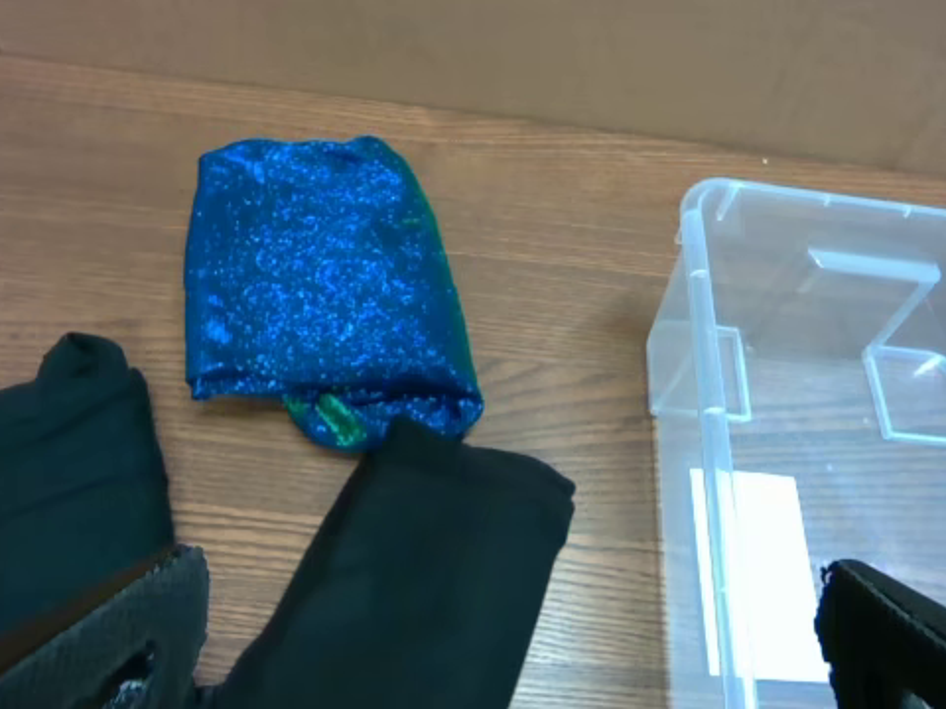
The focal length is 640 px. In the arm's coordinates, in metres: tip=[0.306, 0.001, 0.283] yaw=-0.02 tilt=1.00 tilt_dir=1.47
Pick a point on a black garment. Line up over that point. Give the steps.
Black garment: pixel (64, 459)
Where the gripper would land: (443, 689)
Offset right in the picture ≈ -0.214 m
Offset up in the picture ≈ 0.109 m
Picture right, in the arm's axes = (cos(yaw), sin(yaw)) = (cos(-0.02), sin(-0.02)) = (1.000, -0.020)
Picture up, in the arm's axes = (-sin(yaw), cos(yaw)) = (0.020, 1.000)
Move = offset right × picture right + offset up × picture up = -0.214 × (1.000, -0.020) + 0.109 × (0.020, 1.000) = (-0.212, 0.113) m
Goal = tip + move = (0.306, 0.001) + (-0.212, 0.113) = (0.094, 0.114) m
Distance to move = √((-0.212)² + 0.113²) = 0.240 m
Lined up already (within 0.02 m)? 0.240 ≥ 0.02, so no
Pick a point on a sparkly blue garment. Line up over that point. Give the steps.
Sparkly blue garment: pixel (322, 304)
Where the gripper would land: (443, 689)
Offset right in the picture ≈ -0.087 m
Offset up in the picture ≈ 0.207 m
Picture right, in the arm's axes = (cos(yaw), sin(yaw)) = (cos(-0.02), sin(-0.02)) = (1.000, -0.020)
Picture up, in the arm's axes = (-sin(yaw), cos(yaw)) = (0.020, 1.000)
Move = offset right × picture right + offset up × picture up = -0.087 × (1.000, -0.020) + 0.207 × (0.020, 1.000) = (-0.083, 0.209) m
Goal = tip + move = (0.306, 0.001) + (-0.083, 0.209) = (0.223, 0.210) m
Distance to move = √((-0.083)² + 0.209²) = 0.225 m
Lined up already (within 0.02 m)? 0.225 ≥ 0.02, so no
